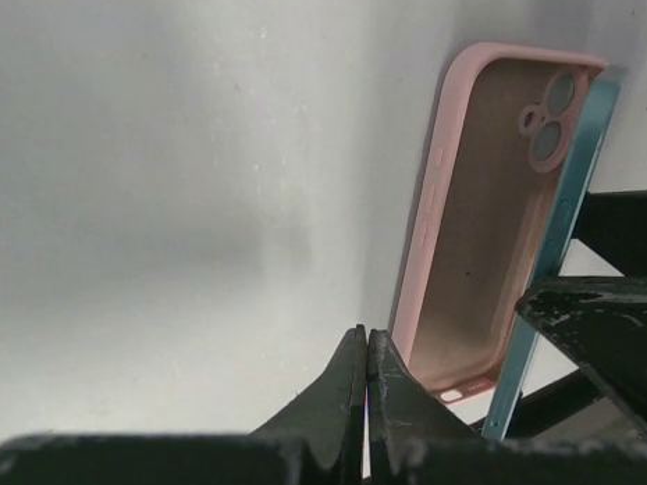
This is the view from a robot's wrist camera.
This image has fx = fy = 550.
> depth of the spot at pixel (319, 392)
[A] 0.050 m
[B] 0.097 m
B
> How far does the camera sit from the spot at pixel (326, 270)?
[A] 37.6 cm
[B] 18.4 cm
B
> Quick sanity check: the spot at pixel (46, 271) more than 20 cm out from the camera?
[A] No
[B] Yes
A
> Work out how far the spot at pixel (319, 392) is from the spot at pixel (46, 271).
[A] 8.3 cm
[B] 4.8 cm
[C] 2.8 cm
A
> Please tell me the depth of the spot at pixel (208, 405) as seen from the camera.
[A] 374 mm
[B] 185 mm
B
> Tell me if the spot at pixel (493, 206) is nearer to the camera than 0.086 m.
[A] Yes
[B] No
B
